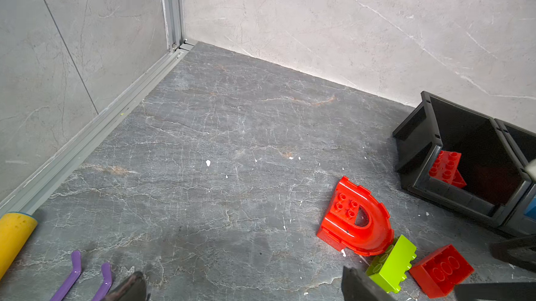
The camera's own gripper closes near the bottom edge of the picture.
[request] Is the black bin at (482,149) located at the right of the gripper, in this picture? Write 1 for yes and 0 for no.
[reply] 1
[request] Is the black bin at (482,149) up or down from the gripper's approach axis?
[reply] down
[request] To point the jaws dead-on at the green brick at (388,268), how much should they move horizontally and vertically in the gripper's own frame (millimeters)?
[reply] right: 149, down: 92
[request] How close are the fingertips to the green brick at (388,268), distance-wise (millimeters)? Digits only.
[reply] 194
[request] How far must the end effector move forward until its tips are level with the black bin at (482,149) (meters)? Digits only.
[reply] 0.235
